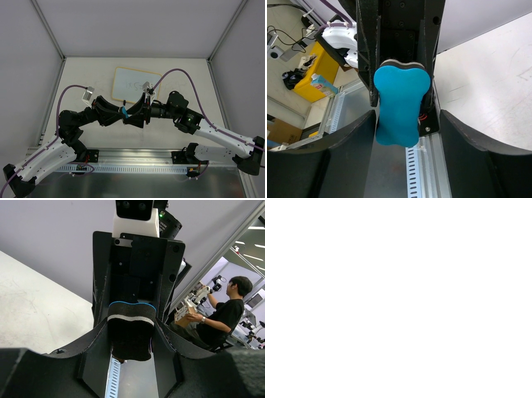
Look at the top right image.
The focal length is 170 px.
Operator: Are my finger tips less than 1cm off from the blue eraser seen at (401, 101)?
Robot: no
